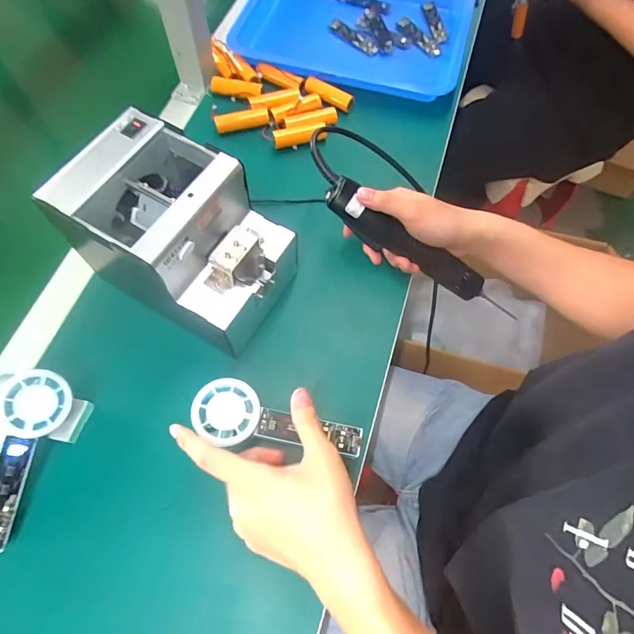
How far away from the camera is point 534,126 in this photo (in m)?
0.884

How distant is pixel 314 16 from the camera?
2.427ft

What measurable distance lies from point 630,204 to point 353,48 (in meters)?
1.394

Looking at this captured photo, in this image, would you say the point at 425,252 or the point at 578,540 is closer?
the point at 578,540

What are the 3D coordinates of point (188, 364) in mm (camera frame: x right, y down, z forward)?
(-135, 50, 445)

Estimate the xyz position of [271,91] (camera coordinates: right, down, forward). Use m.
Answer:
(-0.066, -0.328, 0.614)

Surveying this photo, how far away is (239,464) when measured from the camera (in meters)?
0.325

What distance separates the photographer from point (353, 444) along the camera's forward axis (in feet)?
1.252

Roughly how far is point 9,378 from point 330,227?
376 millimetres

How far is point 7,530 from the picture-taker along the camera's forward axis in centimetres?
35.9

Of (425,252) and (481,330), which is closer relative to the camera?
(425,252)

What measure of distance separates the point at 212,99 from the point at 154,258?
1.240 ft

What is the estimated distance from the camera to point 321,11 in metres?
0.727

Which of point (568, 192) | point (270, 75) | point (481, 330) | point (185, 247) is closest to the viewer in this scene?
point (185, 247)

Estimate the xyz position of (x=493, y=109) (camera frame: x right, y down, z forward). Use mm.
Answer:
(371, -437, 890)

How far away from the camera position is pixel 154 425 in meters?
0.440

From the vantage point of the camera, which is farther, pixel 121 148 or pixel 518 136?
pixel 518 136

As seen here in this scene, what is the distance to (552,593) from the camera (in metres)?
0.262

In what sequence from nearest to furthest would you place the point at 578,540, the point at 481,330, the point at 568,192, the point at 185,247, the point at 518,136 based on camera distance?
the point at 578,540
the point at 185,247
the point at 518,136
the point at 481,330
the point at 568,192

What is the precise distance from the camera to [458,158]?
92.6cm

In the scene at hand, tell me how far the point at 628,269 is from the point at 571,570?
29.9cm

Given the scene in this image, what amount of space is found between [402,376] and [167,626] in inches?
16.29

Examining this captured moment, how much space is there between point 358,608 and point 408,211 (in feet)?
1.125
